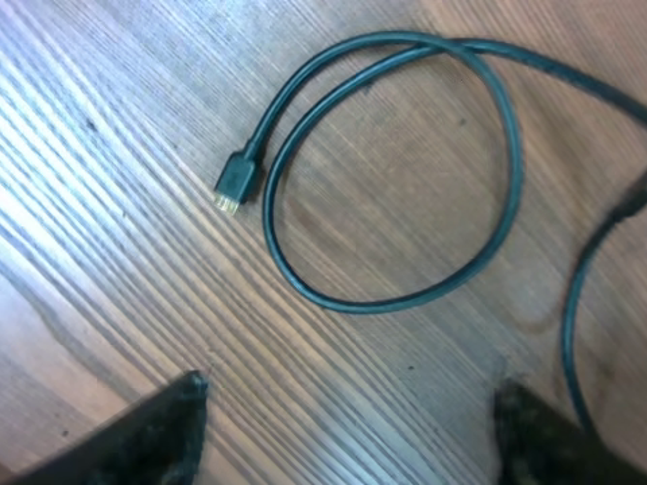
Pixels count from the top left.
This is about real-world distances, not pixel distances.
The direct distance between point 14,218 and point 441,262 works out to 213 millimetres.
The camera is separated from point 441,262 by 220 millimetres.
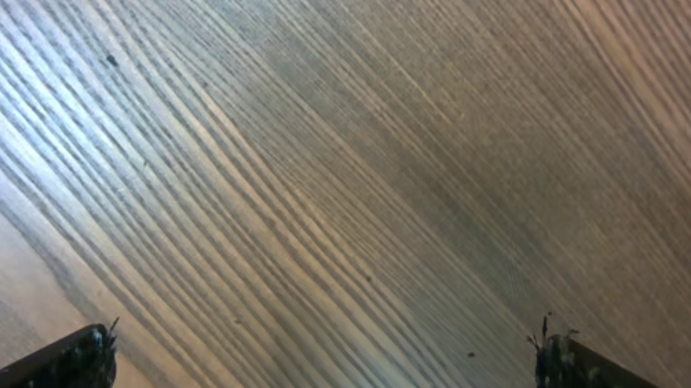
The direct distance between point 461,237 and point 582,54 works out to 84 millimetres.
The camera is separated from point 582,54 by 168 millimetres.
